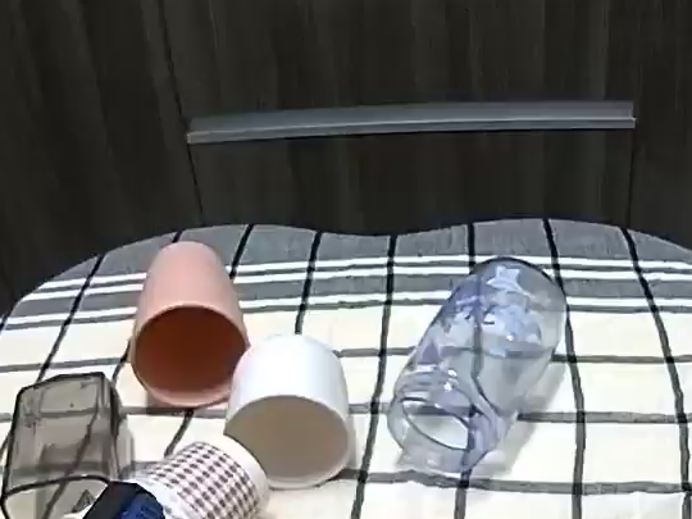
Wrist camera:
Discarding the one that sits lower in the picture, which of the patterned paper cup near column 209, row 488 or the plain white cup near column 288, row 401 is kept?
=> the plain white cup
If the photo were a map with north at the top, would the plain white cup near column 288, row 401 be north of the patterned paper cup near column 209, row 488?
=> yes
